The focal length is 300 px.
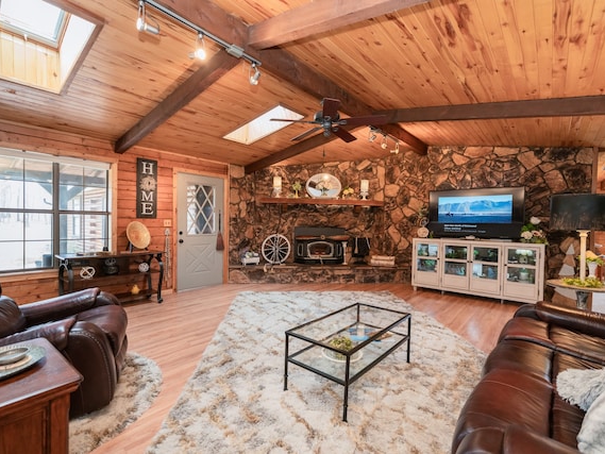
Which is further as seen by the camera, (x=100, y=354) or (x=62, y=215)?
(x=62, y=215)

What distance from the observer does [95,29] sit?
246cm

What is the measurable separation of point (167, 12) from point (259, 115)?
82.0 inches

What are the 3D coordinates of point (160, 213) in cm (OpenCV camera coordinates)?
(-241, -24, 508)

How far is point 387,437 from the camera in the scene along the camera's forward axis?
177 centimetres

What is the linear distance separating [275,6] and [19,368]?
2.69 meters

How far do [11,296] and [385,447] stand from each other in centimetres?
453

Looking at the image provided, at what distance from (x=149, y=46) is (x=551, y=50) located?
131 inches

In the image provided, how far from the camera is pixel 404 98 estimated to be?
3637 millimetres

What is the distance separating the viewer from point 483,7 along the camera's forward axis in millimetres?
1997

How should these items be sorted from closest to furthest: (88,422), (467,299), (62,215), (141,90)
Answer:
1. (88,422)
2. (141,90)
3. (62,215)
4. (467,299)

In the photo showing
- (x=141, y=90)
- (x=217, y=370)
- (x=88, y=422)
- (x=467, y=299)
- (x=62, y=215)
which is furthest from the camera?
(x=467, y=299)

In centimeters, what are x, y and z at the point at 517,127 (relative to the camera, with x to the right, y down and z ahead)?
(289, -135, 401)

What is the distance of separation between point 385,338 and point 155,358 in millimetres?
2080

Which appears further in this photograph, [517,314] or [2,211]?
[2,211]

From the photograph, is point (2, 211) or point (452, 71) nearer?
point (452, 71)

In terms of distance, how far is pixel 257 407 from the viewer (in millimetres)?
2031

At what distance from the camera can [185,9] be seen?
2.15 m

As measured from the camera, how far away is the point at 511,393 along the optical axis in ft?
4.50

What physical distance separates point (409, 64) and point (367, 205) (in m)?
3.62

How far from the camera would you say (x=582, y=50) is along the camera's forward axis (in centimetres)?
227

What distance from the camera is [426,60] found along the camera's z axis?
8.81 ft

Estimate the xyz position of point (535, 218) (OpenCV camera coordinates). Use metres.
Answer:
(3.66, -0.13, 4.67)
